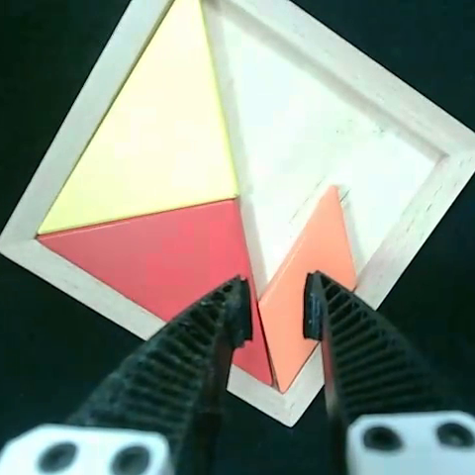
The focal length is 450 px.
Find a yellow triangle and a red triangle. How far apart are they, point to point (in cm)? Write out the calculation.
Yellow triangle: pixel (161, 139), depth ≈ 15.5 cm
Red triangle: pixel (161, 257), depth ≈ 16.1 cm
Gap in the image plane ≈ 4.1 cm
Depth gap = 16.1 - 15.5 = 0.6 cm
Distance = √(gap in the image plane² + depth gap²) = √(4.1² + 0.6²) = 4.1 cm
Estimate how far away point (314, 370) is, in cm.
17.2
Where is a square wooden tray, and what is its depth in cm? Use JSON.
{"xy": [378, 104], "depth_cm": 15.8}
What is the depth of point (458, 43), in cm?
15.6
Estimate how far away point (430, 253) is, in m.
0.168
